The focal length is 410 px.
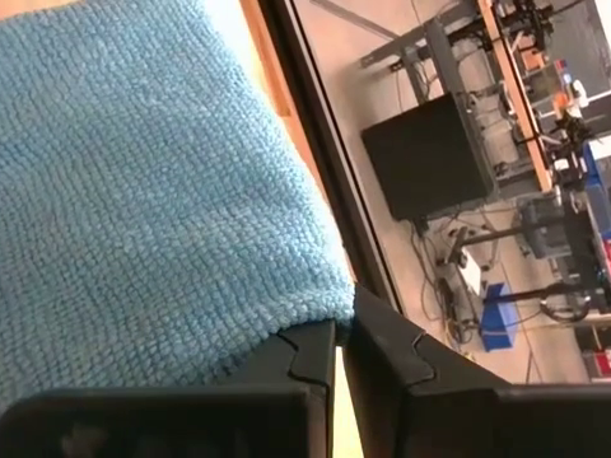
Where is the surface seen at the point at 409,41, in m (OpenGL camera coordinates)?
(0.696, 1.257, -2.759)

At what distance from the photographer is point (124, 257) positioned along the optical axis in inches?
3.07

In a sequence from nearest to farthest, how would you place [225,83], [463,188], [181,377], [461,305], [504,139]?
[181,377]
[225,83]
[463,188]
[504,139]
[461,305]

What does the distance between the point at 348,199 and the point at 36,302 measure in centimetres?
22.7

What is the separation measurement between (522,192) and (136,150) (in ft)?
9.548

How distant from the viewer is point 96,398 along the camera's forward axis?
1.33 inches

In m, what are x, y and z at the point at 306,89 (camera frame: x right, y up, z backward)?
(0.001, 0.096, -0.286)

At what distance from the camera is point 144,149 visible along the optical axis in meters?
0.087

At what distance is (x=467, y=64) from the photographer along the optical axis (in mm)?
2725

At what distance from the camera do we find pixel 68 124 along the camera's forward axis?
0.291 ft

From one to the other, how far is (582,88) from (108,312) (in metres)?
3.902

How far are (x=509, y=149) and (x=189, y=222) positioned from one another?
2.931 metres

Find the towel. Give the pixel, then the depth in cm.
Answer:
(94,180), 8.4 cm

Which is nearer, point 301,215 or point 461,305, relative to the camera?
point 301,215

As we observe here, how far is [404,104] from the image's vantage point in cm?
315.2

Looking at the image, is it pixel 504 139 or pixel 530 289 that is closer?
pixel 504 139

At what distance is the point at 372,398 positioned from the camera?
0.077m

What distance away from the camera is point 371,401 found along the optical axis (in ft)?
0.254
